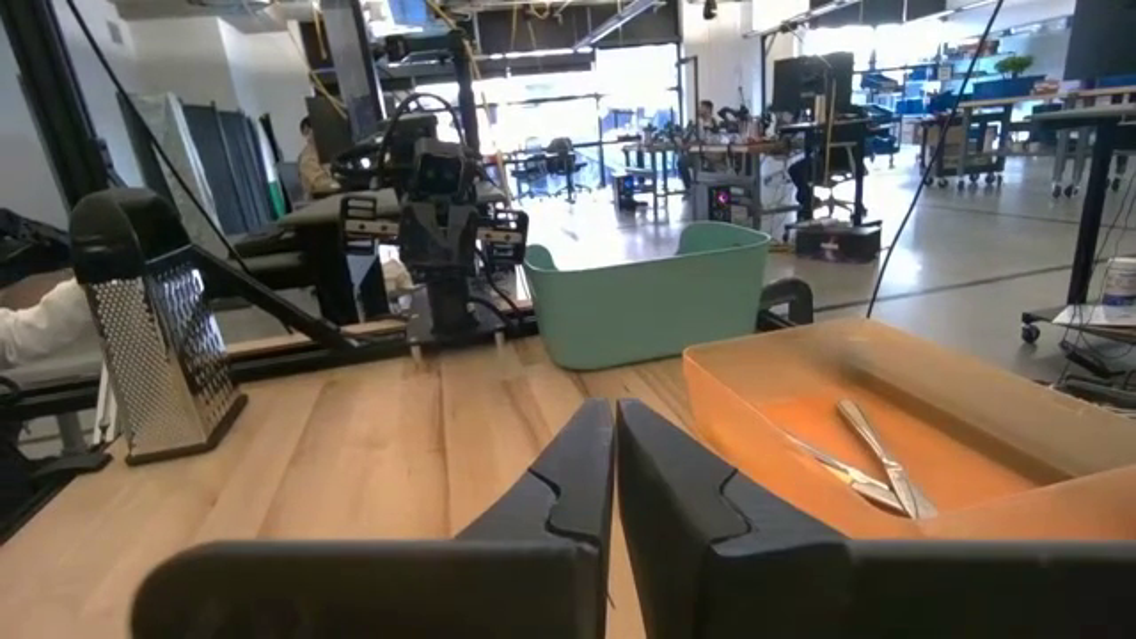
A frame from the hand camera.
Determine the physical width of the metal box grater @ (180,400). Close to 10.0 centimeters.
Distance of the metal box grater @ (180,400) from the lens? About 53.0 centimeters.
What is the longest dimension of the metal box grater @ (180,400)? Somewhere around 24.5 centimeters.
